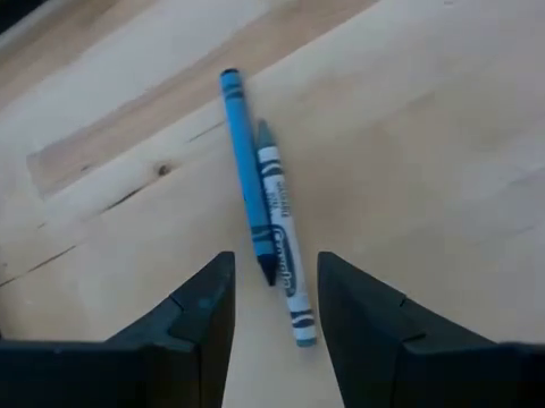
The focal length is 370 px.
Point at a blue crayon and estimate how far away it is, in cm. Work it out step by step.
Location: (246, 159)
Edges: (229, 70), (270, 284)
Size in pixels = √((270 - 229)² + (284 - 70)²) = 218 px
True size ≈ 9.1 cm
Distance from the camera = focal length × true size / size in pixels = 370 × 9.1 / 218 = 15.4 cm
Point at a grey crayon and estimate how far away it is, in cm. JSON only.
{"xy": [281, 232], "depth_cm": 14.7}
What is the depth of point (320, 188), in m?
0.15
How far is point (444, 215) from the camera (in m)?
0.14
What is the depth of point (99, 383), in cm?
3.5
